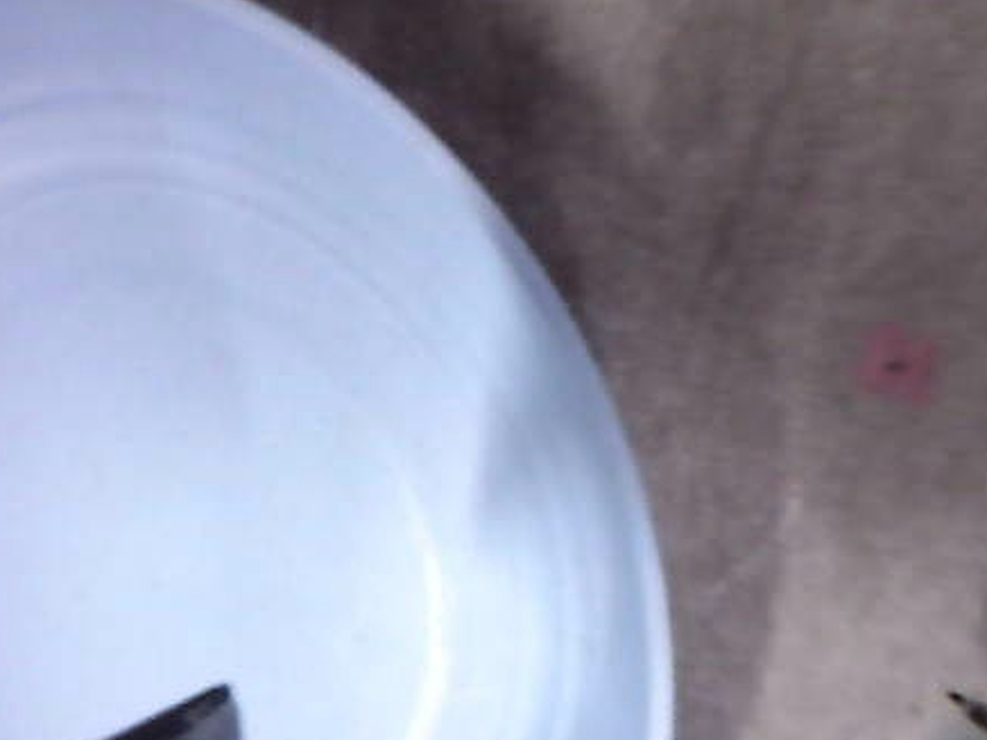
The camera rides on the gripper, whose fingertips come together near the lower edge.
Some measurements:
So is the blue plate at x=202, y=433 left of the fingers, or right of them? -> Left, that's it.
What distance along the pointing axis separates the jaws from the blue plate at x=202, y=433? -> 61 mm.
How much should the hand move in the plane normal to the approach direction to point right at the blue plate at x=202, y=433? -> Move the gripper 72 mm left and 20 mm up.
